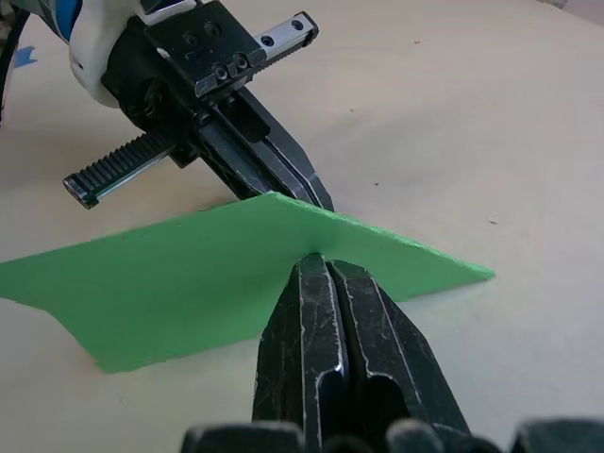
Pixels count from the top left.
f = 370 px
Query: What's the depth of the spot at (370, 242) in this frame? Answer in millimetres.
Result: Close to 106 millimetres.
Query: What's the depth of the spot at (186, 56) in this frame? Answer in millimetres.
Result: Its depth is about 121 millimetres.
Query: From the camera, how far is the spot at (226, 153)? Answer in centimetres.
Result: Close to 13.3 centimetres.
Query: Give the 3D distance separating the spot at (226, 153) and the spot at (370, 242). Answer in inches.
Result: Just about 2.4 inches.
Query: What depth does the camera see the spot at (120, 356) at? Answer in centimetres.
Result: It's 12.6 centimetres away.
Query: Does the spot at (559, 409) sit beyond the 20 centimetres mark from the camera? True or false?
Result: false
